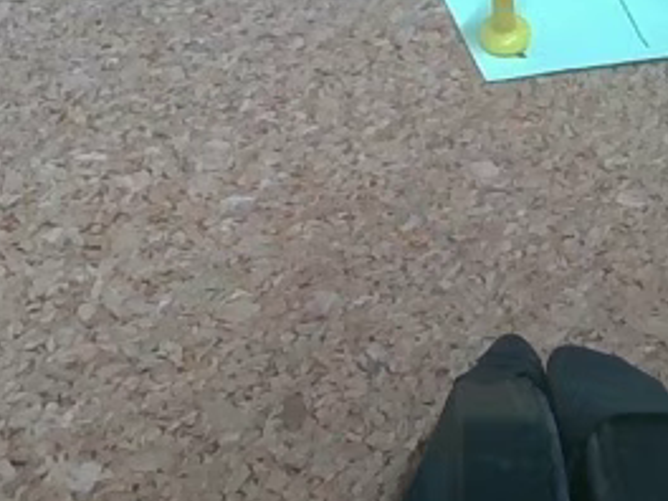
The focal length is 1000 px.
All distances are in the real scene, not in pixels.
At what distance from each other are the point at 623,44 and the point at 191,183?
0.226 feet

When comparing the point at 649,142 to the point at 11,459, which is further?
the point at 649,142

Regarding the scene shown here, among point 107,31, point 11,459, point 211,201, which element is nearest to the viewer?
point 11,459

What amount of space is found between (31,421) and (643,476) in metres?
0.063

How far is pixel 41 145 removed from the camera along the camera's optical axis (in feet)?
0.429

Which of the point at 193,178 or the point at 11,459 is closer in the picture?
the point at 11,459

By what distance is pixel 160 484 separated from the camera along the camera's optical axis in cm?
9.9

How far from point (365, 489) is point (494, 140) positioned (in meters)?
0.055

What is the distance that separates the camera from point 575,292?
116mm

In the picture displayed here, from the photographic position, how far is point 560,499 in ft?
0.226

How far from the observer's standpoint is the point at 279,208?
0.124 m

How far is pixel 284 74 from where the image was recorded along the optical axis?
0.464 feet

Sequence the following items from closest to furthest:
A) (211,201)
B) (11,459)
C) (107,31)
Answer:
(11,459) → (211,201) → (107,31)

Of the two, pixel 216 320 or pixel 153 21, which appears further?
pixel 153 21

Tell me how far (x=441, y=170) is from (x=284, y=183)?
0.020 metres

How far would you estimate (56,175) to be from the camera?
127mm

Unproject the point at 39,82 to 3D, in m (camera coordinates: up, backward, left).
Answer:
(0.022, -0.139, 0.038)

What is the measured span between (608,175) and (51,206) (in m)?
0.070

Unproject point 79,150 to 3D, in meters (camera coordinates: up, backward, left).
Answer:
(0.012, -0.130, 0.031)

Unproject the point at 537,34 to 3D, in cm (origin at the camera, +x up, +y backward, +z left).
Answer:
(3.3, -14.9, -3.1)

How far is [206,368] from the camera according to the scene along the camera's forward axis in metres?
0.109

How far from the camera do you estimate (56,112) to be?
13.5cm
